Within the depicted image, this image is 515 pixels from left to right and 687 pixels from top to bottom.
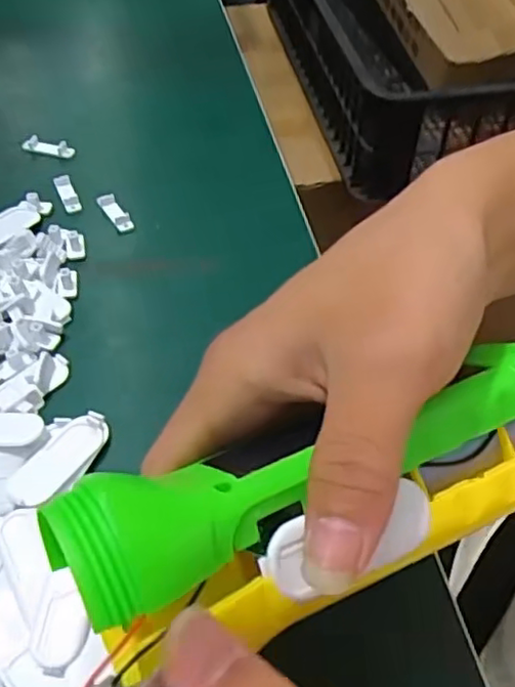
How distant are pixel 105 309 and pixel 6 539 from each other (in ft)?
0.445

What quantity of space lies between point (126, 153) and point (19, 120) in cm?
8.3

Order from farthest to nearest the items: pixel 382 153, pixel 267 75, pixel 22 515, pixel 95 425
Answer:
pixel 267 75, pixel 382 153, pixel 95 425, pixel 22 515

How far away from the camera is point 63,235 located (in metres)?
0.382

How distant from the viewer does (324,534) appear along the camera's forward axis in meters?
0.154

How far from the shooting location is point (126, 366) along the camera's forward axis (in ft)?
1.075

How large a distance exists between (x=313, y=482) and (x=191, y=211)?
291 mm

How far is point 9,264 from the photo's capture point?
356 mm

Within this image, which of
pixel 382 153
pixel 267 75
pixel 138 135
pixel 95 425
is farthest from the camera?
pixel 267 75

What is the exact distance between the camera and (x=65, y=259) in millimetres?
376

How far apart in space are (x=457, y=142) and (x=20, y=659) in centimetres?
82.5

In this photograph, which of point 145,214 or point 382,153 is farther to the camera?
point 382,153

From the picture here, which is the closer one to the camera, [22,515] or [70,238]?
[22,515]

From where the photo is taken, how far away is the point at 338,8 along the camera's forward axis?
108.7cm

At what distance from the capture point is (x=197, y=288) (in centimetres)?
37.0

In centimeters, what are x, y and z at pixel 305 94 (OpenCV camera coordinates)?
(6.4, -33.4, 90.3)

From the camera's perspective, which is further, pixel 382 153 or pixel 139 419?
pixel 382 153

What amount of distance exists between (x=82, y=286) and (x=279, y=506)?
23.3cm

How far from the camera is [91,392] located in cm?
31.6

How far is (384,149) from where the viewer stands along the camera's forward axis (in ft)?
2.328

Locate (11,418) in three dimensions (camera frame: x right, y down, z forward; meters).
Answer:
(-0.109, 0.033, 0.292)

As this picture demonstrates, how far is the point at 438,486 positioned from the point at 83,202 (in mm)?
298

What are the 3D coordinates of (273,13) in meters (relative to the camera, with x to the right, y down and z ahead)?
(0.025, -0.523, 1.066)
